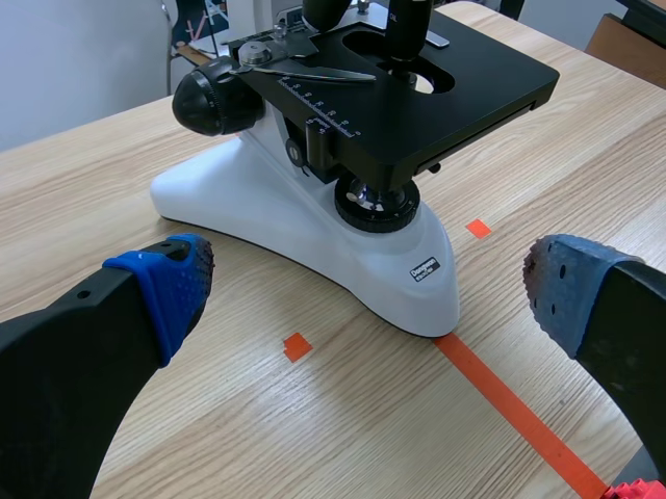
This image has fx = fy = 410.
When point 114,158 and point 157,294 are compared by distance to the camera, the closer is point 157,294.
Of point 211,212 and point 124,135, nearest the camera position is point 211,212.
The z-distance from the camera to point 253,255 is 14.8 inches.
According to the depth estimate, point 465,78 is 8.7 inches from the camera.
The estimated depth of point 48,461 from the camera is 2.5 inches.
